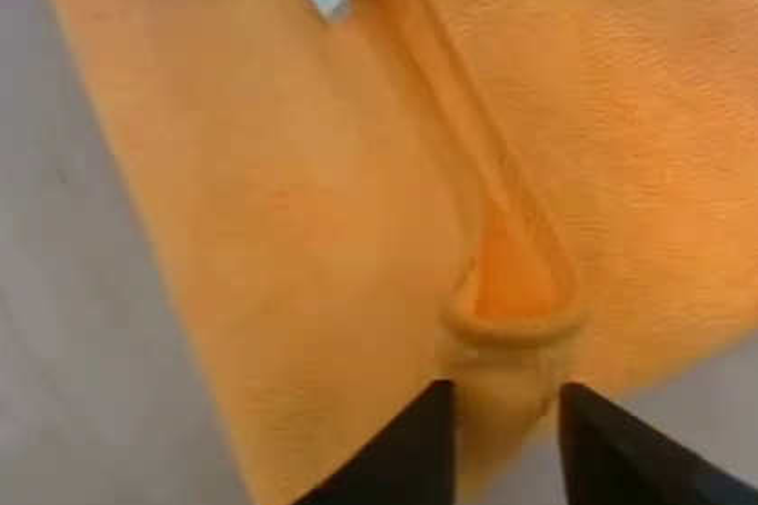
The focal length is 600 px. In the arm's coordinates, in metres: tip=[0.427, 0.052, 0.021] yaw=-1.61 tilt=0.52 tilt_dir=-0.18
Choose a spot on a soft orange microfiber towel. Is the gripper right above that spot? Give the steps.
Soft orange microfiber towel: at (506, 155)
Spot straight below the gripper: (503, 405)
Offset right in the image ≈ 0.002 m
Offset up in the image ≈ 0.057 m
Image right, in the arm's axes = (cos(yaw), sin(yaw)) = (cos(-1.61), sin(-1.61)) = (-0.039, -0.999)
Image up, in the arm's axes = (-sin(yaw), cos(yaw)) = (0.999, -0.039)
Move = offset right × image right + offset up × image up = 0.002 × (-0.039, -0.999) + 0.057 × (0.999, -0.039) = (0.057, -0.004) m
Goal = tip + move = (0.427, 0.052) + (0.057, -0.004) = (0.484, 0.048) m
Length of the move = √(0.057² + (-0.004)²) = 0.057 m
Lined up (within 0.02 m)? 0.057 ≥ 0.02, so no
